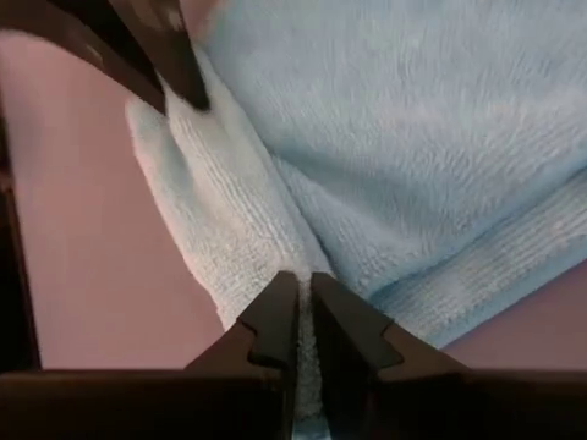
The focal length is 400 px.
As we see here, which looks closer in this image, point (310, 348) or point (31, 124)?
point (310, 348)

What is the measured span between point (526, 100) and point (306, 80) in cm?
7.6

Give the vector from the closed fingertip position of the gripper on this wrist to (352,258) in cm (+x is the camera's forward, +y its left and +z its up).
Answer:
(1.9, -1.6, 0.7)

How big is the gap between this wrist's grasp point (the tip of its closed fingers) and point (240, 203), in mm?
45

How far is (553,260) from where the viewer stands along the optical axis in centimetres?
11.9

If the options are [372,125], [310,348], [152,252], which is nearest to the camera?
[310,348]

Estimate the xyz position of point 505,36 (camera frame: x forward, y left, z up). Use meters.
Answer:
(0.129, -0.066, 0.057)

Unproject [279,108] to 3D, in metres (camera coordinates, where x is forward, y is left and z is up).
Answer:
(0.161, 0.006, 0.045)

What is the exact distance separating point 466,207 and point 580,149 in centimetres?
3.2

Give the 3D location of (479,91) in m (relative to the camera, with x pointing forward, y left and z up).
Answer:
(0.130, -0.059, 0.041)

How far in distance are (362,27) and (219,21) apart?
0.068m

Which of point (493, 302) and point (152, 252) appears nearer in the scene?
point (493, 302)

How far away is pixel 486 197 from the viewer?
0.123 m

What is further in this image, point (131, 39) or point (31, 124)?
point (31, 124)

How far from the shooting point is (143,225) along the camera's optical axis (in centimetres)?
20.8

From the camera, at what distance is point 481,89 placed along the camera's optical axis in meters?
0.129

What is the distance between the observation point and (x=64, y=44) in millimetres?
165

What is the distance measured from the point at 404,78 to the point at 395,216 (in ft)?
0.158

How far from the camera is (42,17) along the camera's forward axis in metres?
0.154

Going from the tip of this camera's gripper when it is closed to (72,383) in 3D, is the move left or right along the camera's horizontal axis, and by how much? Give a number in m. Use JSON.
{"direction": "left", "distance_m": 0.022}

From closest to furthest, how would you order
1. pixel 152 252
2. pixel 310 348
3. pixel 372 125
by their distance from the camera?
pixel 310 348 < pixel 372 125 < pixel 152 252

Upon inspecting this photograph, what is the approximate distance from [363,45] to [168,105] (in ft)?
0.282

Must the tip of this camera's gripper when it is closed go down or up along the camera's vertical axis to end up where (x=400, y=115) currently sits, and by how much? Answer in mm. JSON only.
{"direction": "up", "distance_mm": 55}

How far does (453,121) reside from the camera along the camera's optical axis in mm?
130

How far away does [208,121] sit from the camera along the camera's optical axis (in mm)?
167

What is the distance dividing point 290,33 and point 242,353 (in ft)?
0.474

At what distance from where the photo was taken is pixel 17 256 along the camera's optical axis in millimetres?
282
